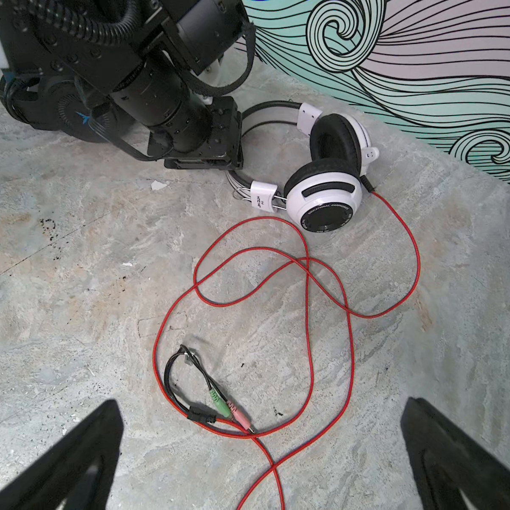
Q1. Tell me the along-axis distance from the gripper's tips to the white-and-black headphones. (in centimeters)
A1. 26.7

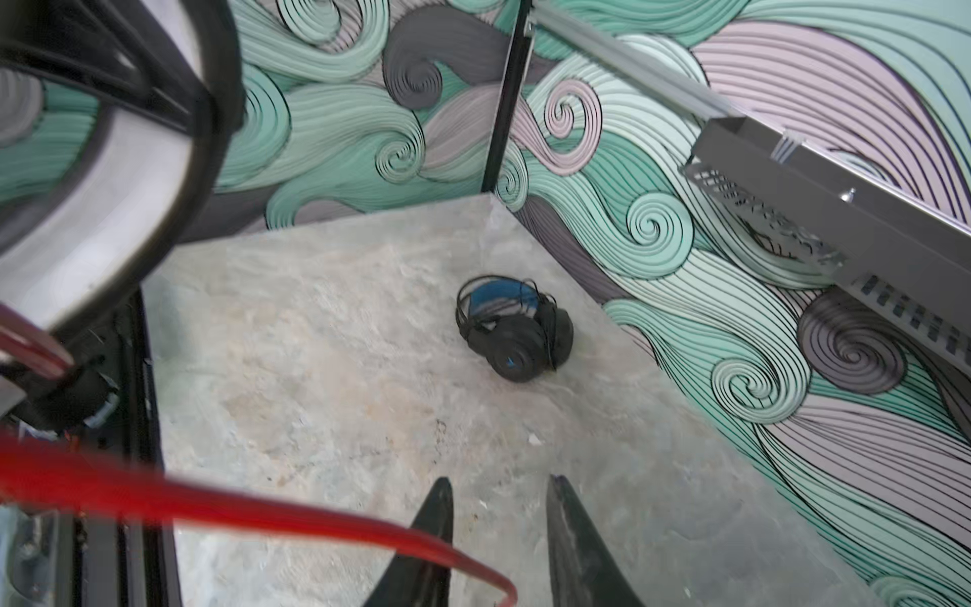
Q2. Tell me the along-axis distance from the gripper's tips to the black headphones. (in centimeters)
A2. 35.8

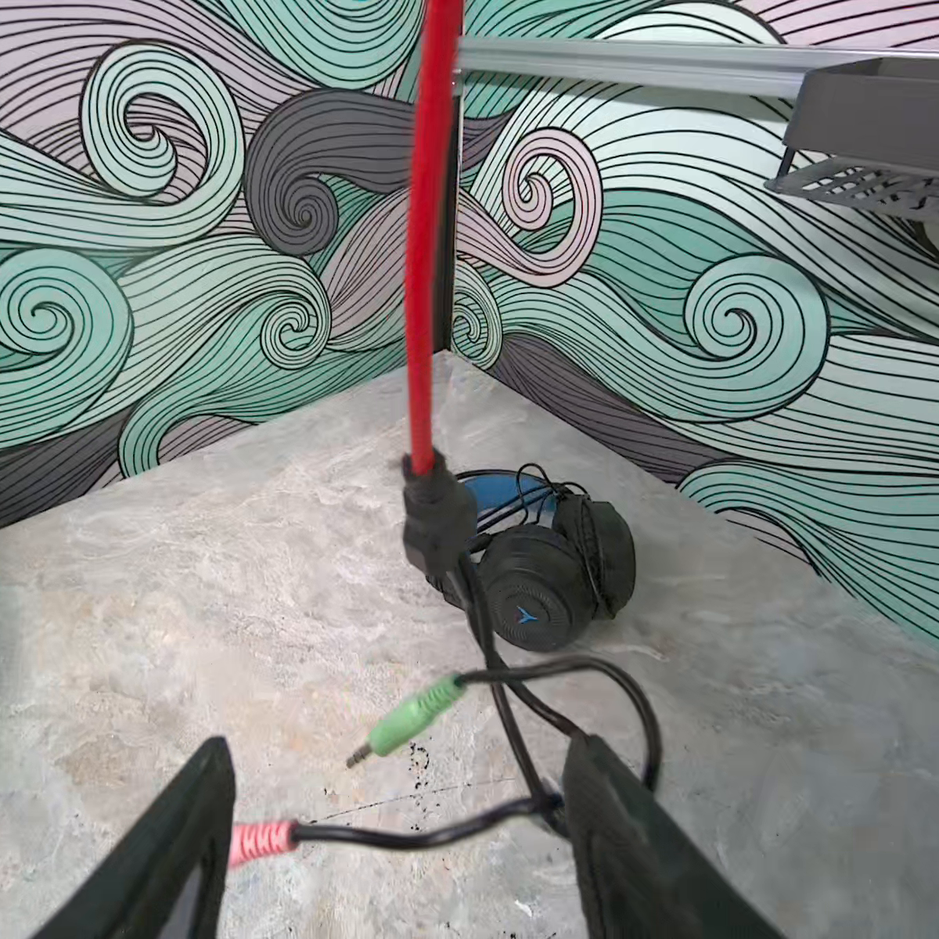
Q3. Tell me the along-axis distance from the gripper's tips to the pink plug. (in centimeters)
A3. 15.2

